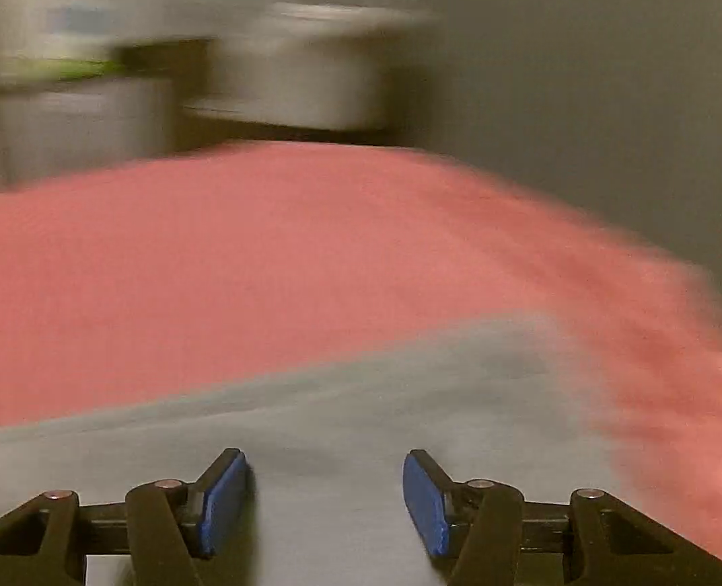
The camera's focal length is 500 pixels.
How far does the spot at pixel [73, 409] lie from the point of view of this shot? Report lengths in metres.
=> The camera is 0.140 m from the spot at pixel [73, 409].
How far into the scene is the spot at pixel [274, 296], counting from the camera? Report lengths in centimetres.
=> About 18.9 cm.
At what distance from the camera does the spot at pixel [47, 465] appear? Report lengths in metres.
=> Somewhere near 0.107 m.
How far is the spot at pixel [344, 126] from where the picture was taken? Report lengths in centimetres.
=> The spot at pixel [344, 126] sits about 116.2 cm away.
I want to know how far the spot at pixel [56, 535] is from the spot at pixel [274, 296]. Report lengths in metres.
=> Straight line: 0.132 m.
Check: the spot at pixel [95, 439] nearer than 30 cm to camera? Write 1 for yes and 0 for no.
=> 1
